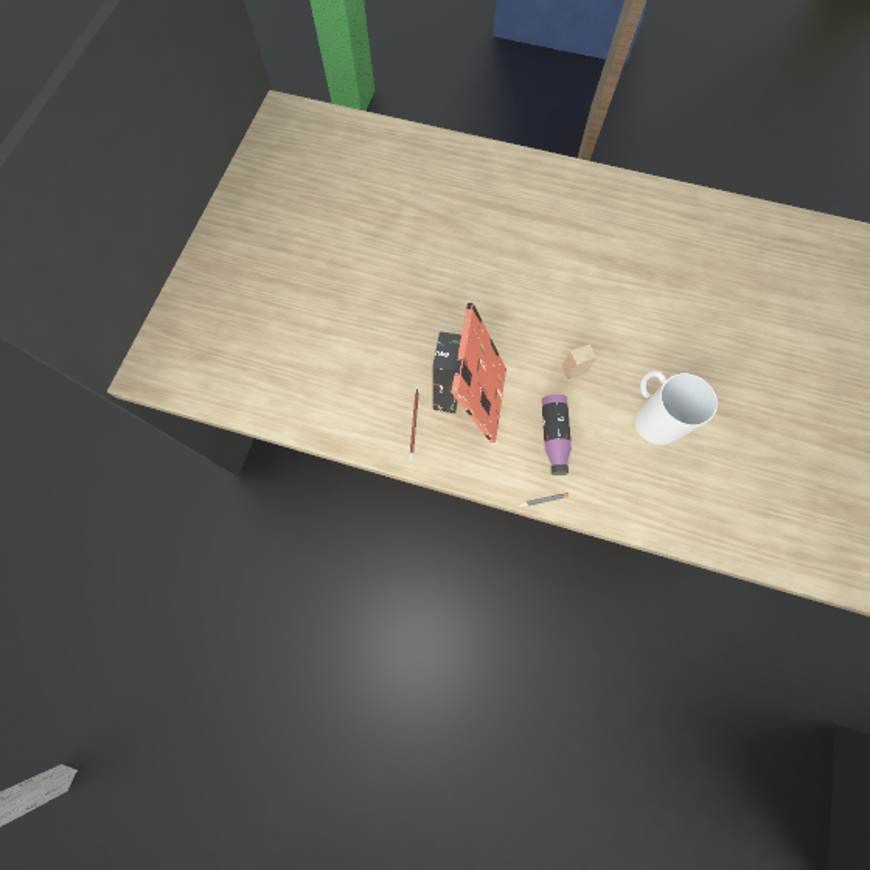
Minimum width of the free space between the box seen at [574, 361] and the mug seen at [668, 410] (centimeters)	8.7 centimetres
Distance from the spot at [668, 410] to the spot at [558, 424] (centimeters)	22.4 centimetres
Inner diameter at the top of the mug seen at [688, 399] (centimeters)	8.7 centimetres
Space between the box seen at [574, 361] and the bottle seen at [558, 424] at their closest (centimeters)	5.0 centimetres
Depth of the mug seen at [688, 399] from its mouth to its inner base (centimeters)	11.2 centimetres
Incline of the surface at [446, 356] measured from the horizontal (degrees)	0 degrees
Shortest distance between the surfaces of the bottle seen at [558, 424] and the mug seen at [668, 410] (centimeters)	12.7 centimetres
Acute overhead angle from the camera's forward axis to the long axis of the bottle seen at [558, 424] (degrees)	1 degree
